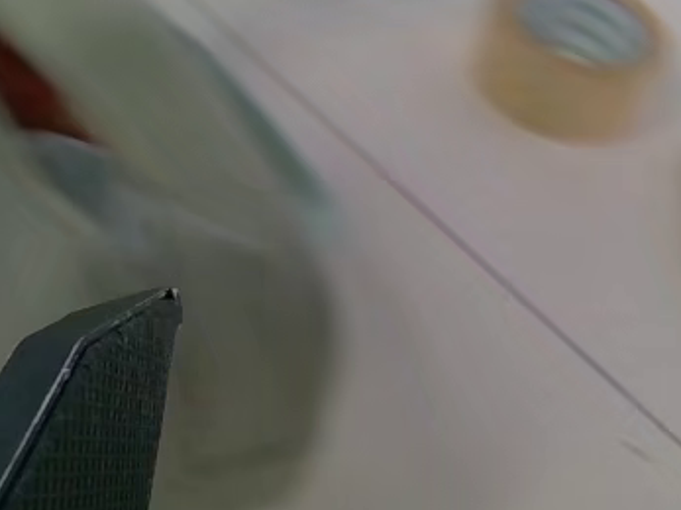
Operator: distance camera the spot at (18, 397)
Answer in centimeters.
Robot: 6.9
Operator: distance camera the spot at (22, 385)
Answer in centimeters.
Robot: 7.0
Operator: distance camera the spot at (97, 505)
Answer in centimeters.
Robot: 7.5
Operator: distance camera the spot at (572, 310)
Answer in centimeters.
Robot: 35.2
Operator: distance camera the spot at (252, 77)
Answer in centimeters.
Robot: 43.4
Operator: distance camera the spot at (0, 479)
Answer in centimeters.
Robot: 6.1
